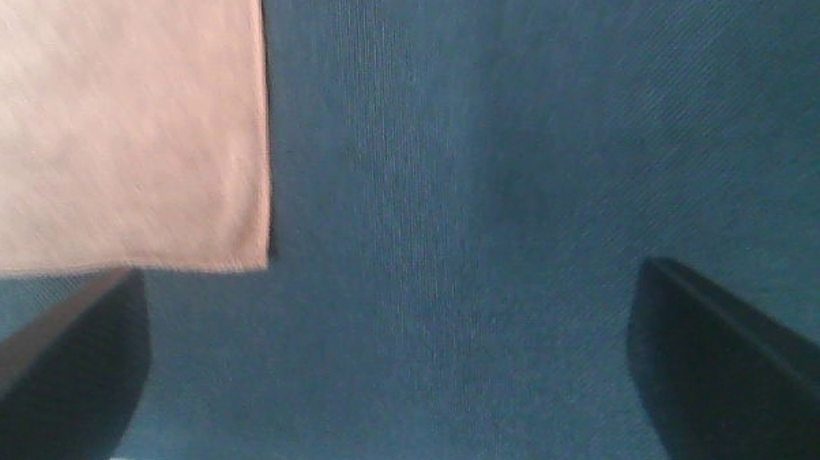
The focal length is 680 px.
### hand lined up w/ the towel near (98,53) to within 0.05 metres?
A. No
B. Yes
A

### Along the line the hand is pointing, how far ahead of the fingertips does the towel near (98,53) lie?
A. 0.41 metres
B. 0.20 metres
B

